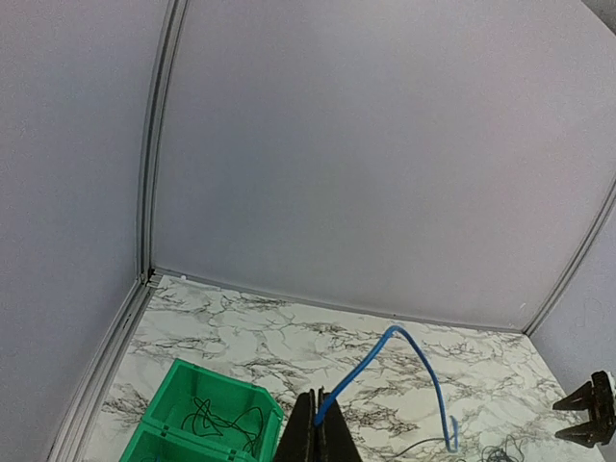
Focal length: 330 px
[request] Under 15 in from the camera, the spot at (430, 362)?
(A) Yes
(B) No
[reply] B
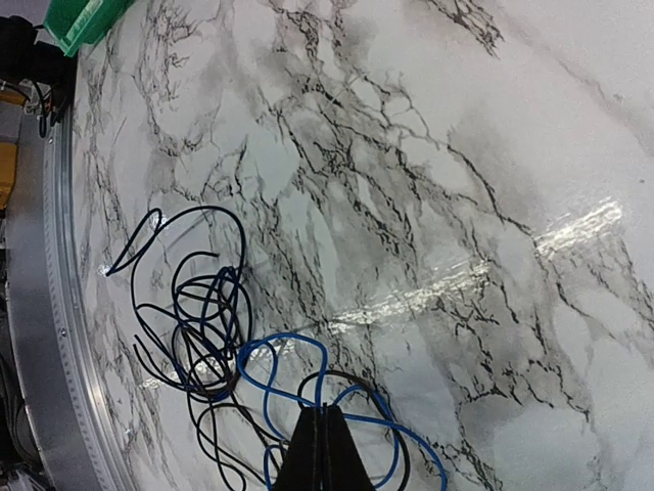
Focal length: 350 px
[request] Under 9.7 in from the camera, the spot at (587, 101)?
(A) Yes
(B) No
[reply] A
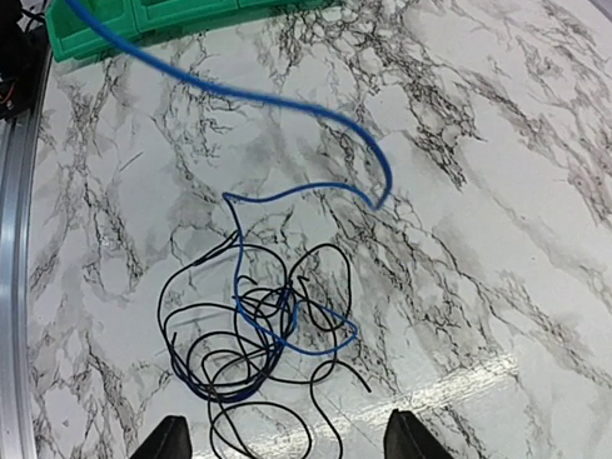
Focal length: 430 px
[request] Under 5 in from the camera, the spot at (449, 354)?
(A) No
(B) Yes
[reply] A
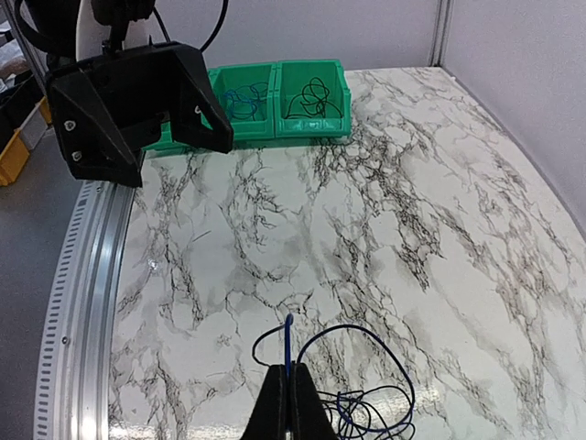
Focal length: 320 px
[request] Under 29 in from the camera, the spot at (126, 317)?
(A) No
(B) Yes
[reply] B
